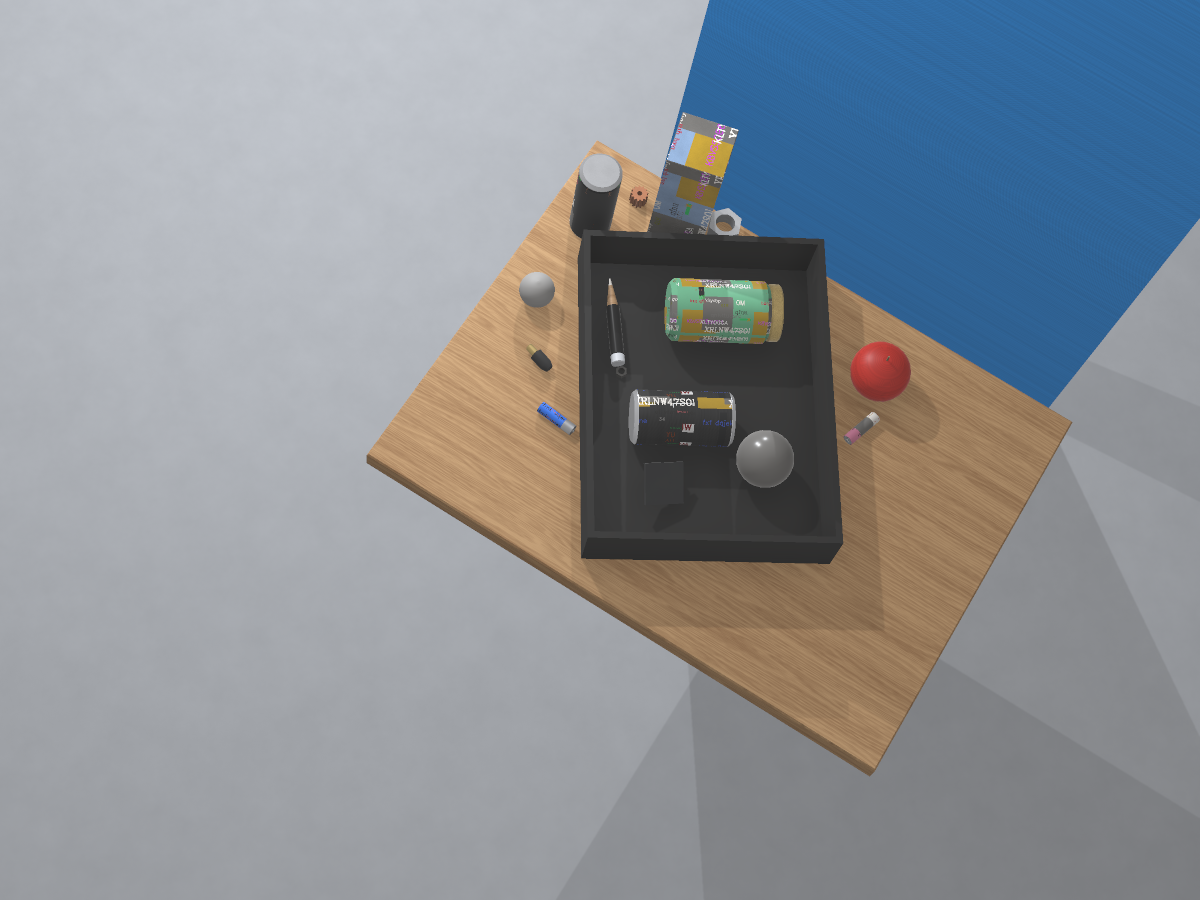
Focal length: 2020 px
Out of pixel (254, 667) and the jar at (723, 311), closest to the camera is the jar at (723, 311).
The camera sees the can at (595, 194) at a depth of 2.4 m.
The camera sees the marker at (614, 328) at a depth of 2.5 m.
